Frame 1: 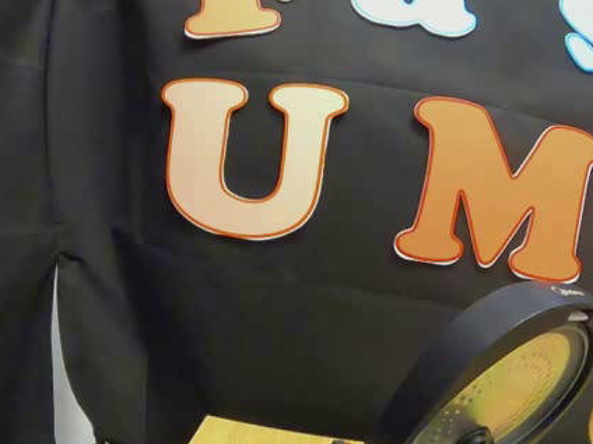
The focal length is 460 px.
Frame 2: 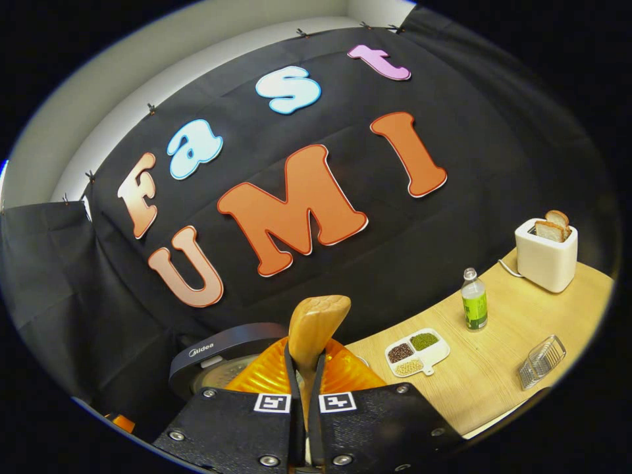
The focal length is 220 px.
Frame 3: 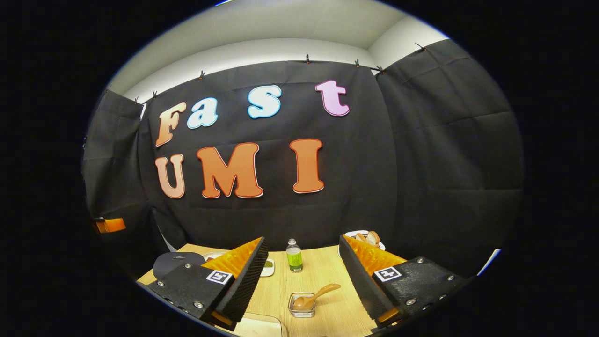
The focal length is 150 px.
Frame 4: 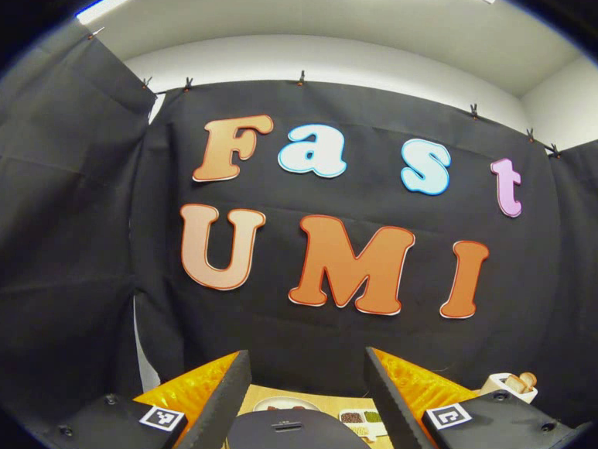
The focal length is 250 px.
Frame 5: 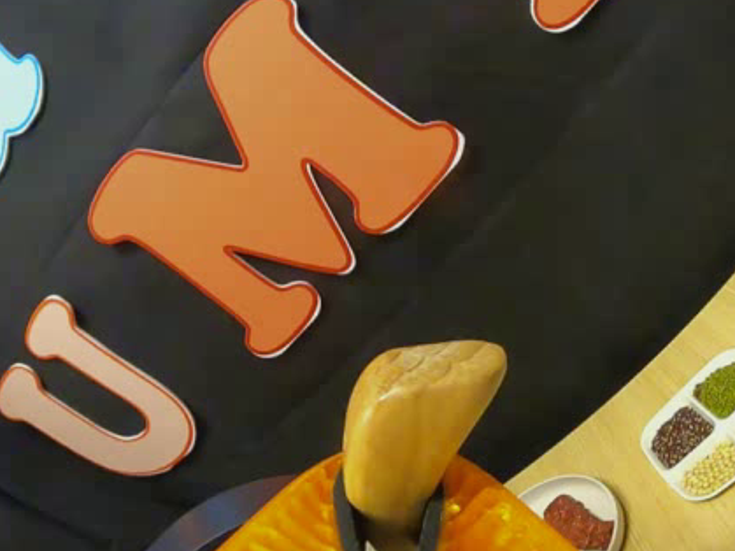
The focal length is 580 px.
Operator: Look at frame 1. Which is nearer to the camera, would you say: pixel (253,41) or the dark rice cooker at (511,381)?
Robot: The dark rice cooker at (511,381)
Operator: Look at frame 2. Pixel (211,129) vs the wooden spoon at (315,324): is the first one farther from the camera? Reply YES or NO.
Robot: YES
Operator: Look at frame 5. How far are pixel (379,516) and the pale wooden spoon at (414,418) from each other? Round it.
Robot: 0.03m
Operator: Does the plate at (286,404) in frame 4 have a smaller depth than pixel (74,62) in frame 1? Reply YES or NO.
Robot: YES
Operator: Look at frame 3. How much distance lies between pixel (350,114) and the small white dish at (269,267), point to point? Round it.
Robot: 1.01m
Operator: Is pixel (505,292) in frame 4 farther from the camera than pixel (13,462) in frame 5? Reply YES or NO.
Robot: NO
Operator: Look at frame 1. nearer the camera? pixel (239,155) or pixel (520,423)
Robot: Pixel (520,423)
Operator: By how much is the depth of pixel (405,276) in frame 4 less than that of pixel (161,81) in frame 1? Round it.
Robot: 0.13m
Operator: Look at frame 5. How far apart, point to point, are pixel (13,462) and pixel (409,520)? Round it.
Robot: 1.07m
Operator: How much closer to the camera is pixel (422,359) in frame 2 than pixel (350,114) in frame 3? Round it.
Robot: 0.37m
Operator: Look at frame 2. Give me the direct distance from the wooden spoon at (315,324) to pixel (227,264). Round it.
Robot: 0.63m
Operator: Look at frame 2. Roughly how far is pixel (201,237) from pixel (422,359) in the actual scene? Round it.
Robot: 0.79m
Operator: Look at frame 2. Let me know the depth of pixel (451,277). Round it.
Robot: 0.60m
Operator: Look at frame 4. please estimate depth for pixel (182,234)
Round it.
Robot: 0.85m
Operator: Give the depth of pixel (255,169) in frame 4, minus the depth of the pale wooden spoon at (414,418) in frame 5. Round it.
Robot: 0.72m
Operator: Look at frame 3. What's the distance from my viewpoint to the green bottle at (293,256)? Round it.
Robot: 0.50m
